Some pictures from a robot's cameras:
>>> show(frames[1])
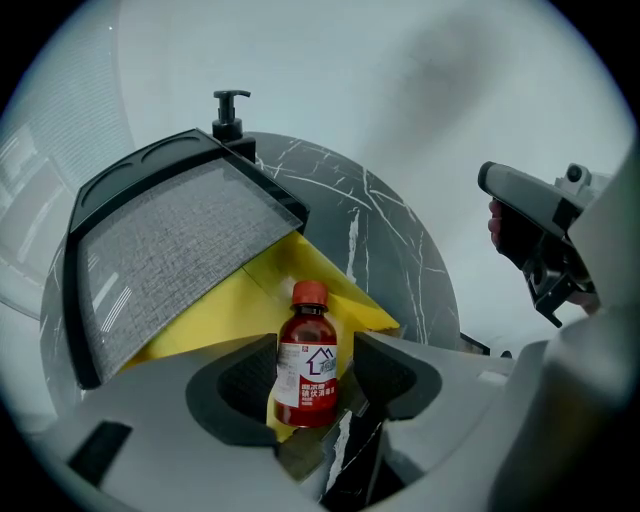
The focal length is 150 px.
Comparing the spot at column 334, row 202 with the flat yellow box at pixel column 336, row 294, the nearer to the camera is the flat yellow box at pixel column 336, row 294.
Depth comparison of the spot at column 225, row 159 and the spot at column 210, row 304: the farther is the spot at column 225, row 159.
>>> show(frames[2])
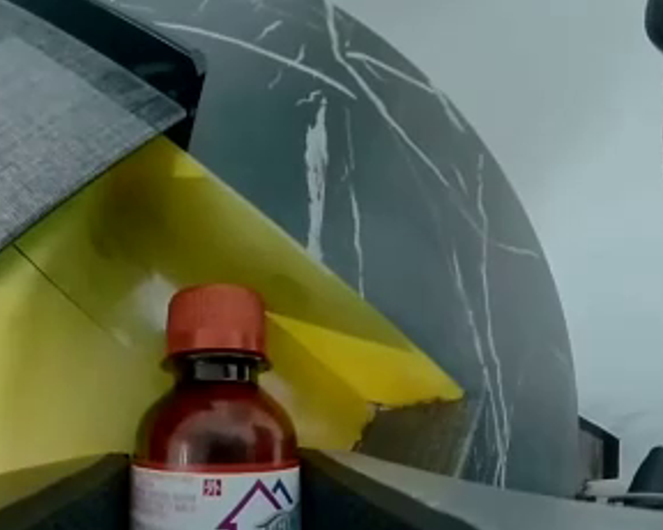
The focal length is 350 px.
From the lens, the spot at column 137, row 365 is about 10.5cm away.
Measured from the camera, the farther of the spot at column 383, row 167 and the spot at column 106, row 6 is the spot at column 383, row 167.
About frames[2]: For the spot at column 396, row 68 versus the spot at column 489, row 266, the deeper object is the spot at column 396, row 68.
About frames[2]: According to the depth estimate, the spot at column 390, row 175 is 22.7cm from the camera.
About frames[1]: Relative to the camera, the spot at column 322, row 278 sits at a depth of 14.8cm.
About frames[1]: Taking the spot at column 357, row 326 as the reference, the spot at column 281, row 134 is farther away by 23.0cm.
